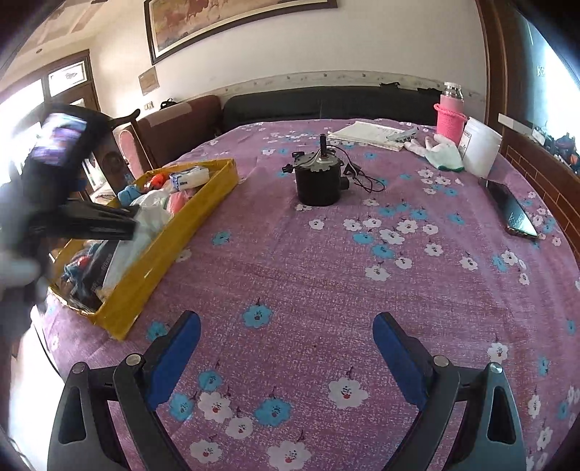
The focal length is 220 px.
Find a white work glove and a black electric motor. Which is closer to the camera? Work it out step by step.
White work glove: at (444, 156), depth ≈ 31.7 cm
Black electric motor: at (321, 183), depth ≈ 25.5 cm
Depths: 25.5 < 31.7
Closer: black electric motor
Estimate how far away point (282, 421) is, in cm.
10.9
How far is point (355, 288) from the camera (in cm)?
17.8
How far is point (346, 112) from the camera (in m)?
1.257
